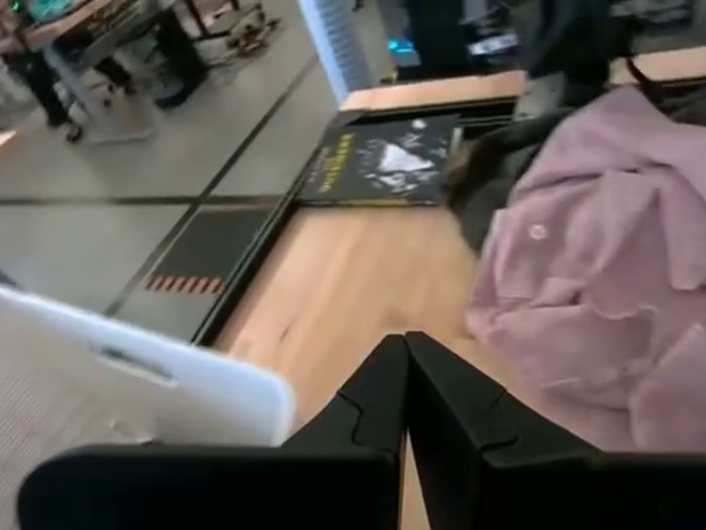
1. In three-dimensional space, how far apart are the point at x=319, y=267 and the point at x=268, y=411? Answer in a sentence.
The vector from the point at x=319, y=267 to the point at x=268, y=411 has a length of 0.37 meters.
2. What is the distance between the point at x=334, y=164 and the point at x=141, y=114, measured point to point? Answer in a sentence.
In the real scene, the point at x=334, y=164 and the point at x=141, y=114 are separated by 3.93 meters, point to point.
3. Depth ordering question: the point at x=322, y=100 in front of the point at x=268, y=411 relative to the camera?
no
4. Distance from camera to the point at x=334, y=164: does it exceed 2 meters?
no
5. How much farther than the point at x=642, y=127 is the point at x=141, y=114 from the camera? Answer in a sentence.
The distance from the camera to the point at x=141, y=114 exceeds that to the point at x=642, y=127 by 3.68 meters.
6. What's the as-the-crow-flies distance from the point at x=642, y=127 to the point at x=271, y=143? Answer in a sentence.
In the real scene, the point at x=642, y=127 and the point at x=271, y=143 are separated by 2.71 meters, point to point.
